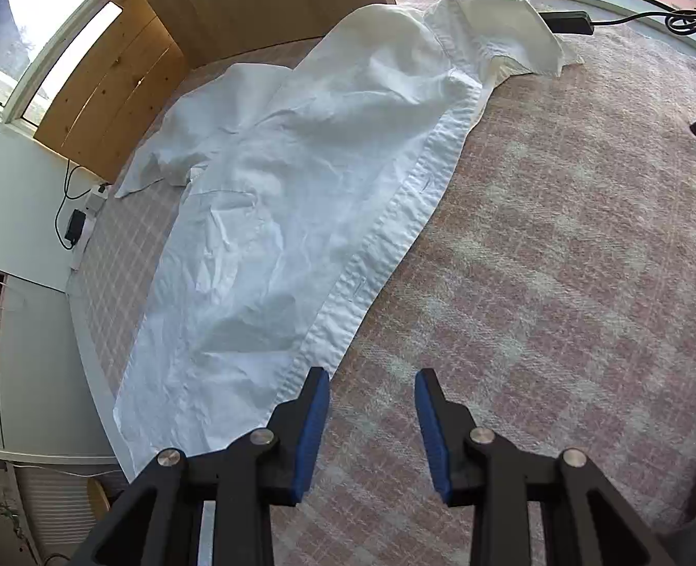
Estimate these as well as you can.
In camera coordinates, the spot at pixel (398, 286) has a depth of 17.6 centimetres.
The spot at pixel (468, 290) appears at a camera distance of 15.8 centimetres.
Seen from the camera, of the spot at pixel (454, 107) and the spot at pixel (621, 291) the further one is the spot at pixel (454, 107).
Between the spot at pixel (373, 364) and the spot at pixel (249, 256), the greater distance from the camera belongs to the spot at pixel (249, 256).
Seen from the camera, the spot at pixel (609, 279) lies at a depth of 12.4 centimetres.
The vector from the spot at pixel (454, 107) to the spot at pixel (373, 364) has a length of 16.9 centimetres.
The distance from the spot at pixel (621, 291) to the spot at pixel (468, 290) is 8.7 centimetres.
